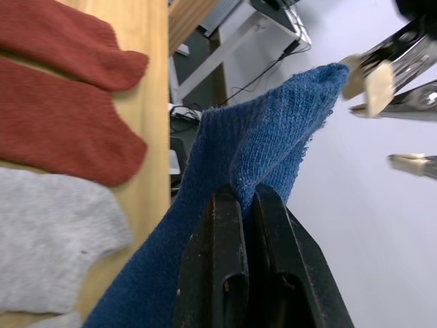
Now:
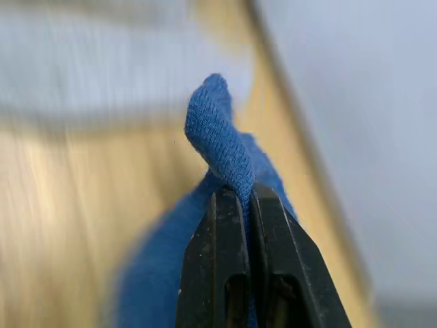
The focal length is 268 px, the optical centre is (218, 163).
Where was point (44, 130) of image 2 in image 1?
out of view
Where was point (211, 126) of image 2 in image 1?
moved
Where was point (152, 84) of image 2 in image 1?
out of view
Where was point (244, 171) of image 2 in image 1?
moved
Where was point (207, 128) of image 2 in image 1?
moved
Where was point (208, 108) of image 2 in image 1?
moved
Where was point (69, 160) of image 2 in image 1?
out of view
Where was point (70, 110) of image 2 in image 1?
out of view
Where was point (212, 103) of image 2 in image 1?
moved
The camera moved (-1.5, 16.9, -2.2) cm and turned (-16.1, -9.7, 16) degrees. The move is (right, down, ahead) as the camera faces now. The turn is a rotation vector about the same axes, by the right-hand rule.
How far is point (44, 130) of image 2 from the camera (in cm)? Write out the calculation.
In image 1: out of view, so can't triangulate
Depth by eye ≈ 16.7 cm
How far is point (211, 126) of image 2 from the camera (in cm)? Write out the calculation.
In image 1: it moved, so can't triangulate
Depth by eye ≈ 9.4 cm
